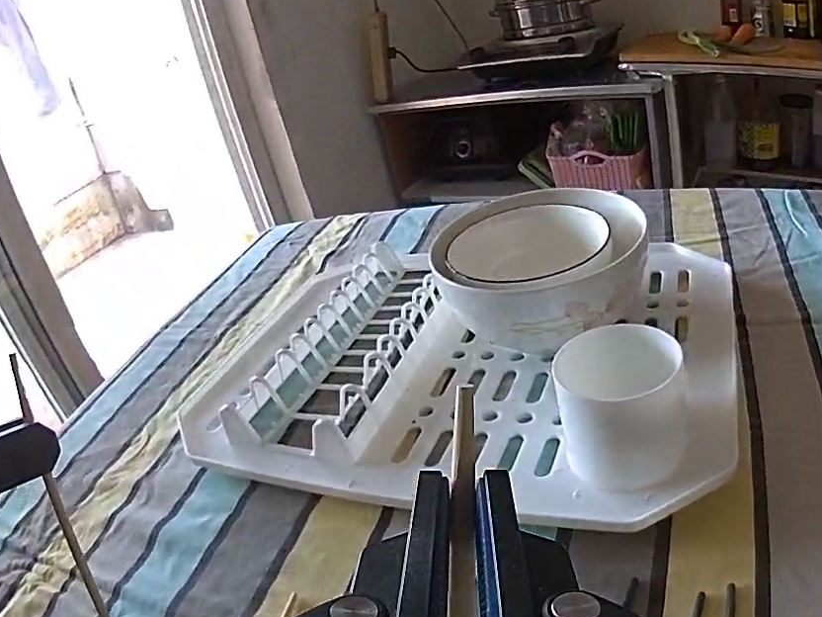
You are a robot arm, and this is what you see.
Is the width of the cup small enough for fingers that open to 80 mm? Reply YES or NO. YES
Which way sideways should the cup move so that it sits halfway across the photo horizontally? left
